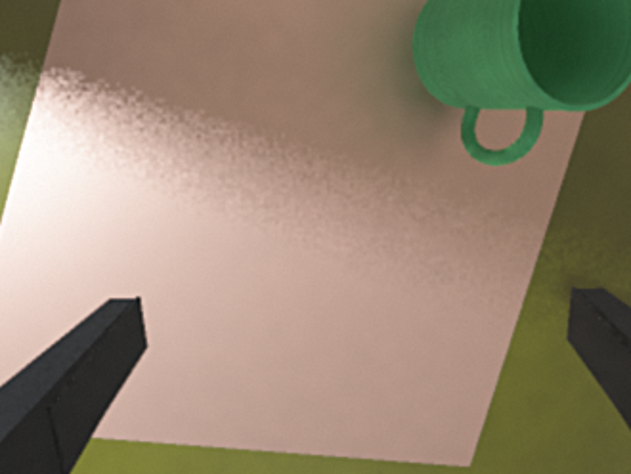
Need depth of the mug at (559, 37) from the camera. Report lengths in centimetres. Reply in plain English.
The distance between the camera and the mug at (559, 37) comes out to 33.4 cm.

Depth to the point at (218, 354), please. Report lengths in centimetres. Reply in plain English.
In this image, the depth of the point at (218, 354) is roughly 36.8 cm.

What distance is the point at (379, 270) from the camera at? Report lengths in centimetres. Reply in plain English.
The point at (379, 270) lies at roughly 38.8 cm from the camera.

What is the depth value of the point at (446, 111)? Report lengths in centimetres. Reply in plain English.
The depth of the point at (446, 111) is 37.2 cm.

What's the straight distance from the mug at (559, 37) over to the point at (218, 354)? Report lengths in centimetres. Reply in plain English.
A string stretched from the mug at (559, 37) to the point at (218, 354) would measure 31.3 cm.

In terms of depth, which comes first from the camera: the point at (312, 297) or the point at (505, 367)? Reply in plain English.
Between the point at (312, 297) and the point at (505, 367), the one that comes first in depth is the point at (312, 297).

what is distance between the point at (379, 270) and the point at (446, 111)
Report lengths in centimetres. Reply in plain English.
The distance separating the point at (379, 270) and the point at (446, 111) is roughly 12.6 cm.

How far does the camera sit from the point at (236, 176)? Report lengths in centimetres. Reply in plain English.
The distance between the camera and the point at (236, 176) comes out to 34.2 cm.

